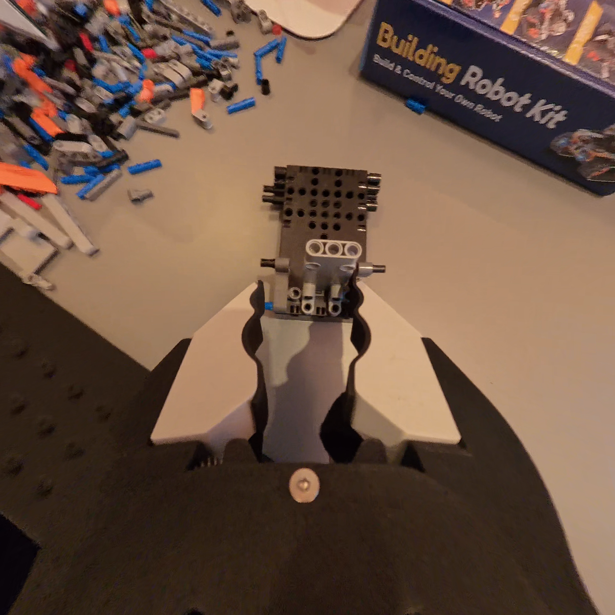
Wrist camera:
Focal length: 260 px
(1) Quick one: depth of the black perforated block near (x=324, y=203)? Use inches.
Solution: It's about 6.7 in away.
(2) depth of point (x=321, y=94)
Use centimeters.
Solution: 21.6 cm, roughly.
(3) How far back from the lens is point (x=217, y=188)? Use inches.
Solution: The camera is 7.8 in from point (x=217, y=188).
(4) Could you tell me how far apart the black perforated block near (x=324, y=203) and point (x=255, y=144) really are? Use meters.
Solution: I'd say 0.089 m.
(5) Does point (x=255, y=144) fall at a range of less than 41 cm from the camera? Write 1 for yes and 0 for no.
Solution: 1
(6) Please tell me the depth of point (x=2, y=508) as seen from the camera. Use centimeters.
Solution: Point (x=2, y=508) sits about 13.9 cm away.
